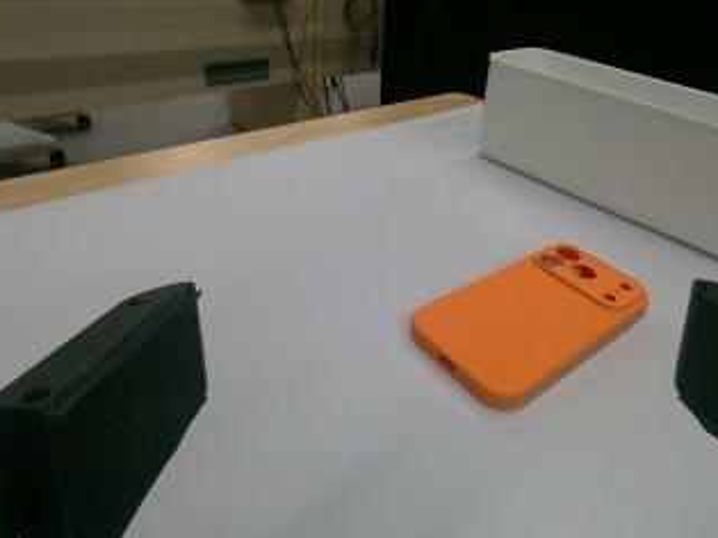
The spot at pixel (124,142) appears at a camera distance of 73.9 in.
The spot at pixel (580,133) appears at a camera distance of 15.8 in.
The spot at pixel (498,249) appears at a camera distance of 13.9 in.
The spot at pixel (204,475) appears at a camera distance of 7.9 in.
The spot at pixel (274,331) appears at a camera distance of 10.7 in.
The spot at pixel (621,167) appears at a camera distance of 15.2 in.
